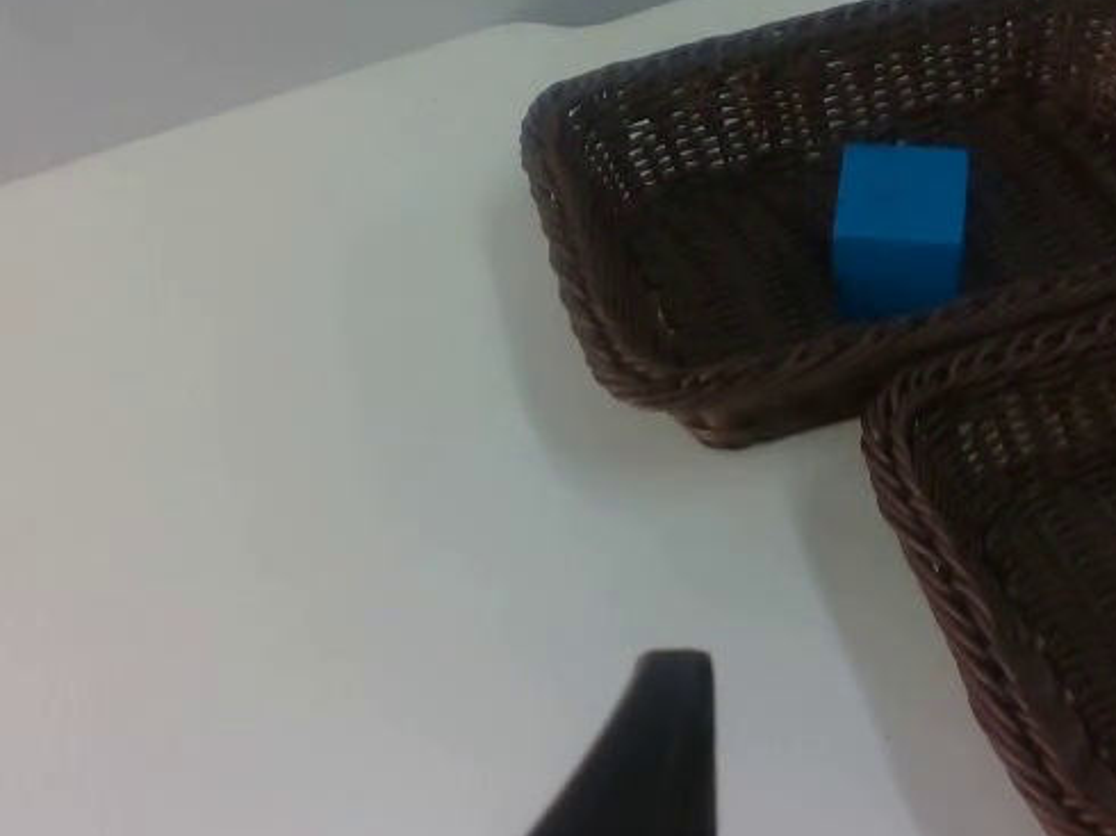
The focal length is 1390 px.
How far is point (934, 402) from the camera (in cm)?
48.5
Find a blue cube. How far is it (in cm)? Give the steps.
Pixel: (903, 192)
Edge pixels: (833, 229), (965, 238)
Size in pixels = √((965 − 833)² + (238 − 229)²) = 132 px
True size ≈ 4.9 cm
Depth = focal length × true size / size in pixels = 1390 × 4.9 / 132 = 51.6 cm
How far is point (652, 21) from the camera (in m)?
0.736
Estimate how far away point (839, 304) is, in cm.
56.4
